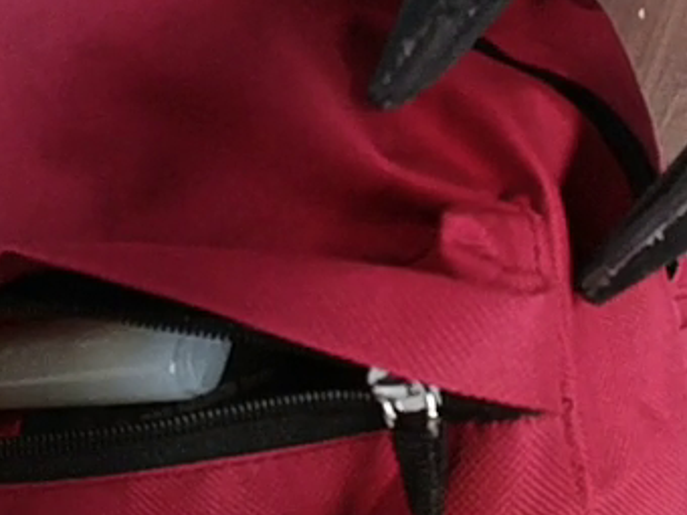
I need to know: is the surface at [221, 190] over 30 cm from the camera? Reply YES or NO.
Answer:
NO
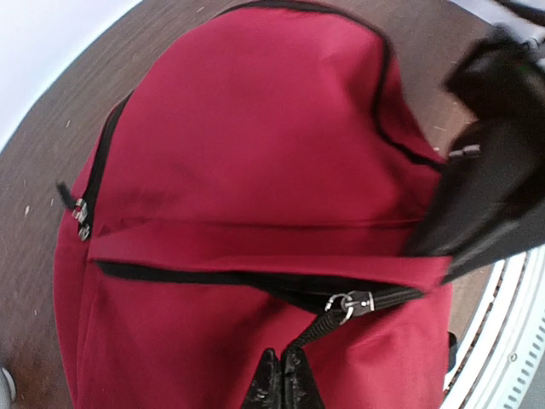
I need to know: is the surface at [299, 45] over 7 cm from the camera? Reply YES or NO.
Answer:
YES
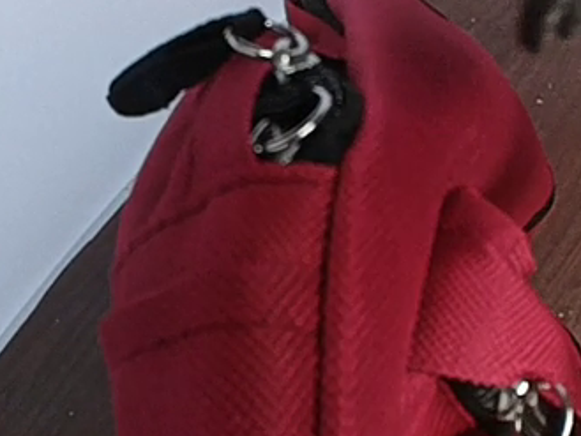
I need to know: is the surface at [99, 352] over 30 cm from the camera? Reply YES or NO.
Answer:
YES
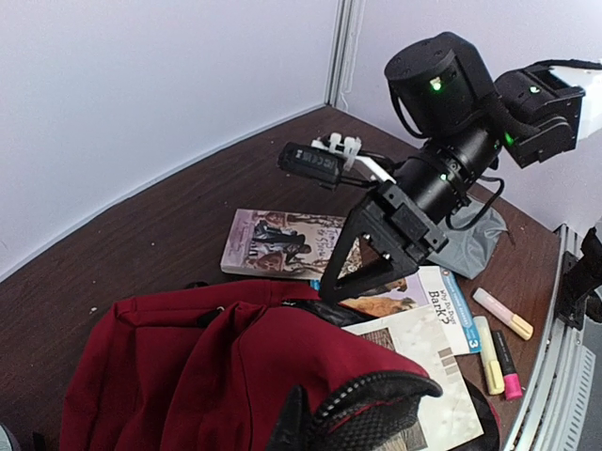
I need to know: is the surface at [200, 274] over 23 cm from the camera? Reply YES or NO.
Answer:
YES
